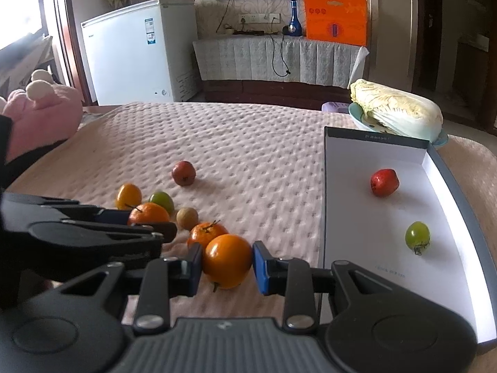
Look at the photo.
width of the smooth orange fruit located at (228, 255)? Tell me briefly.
Around 2.6 cm, I'd say.
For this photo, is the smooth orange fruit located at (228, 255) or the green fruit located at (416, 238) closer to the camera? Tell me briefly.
Should be the smooth orange fruit.
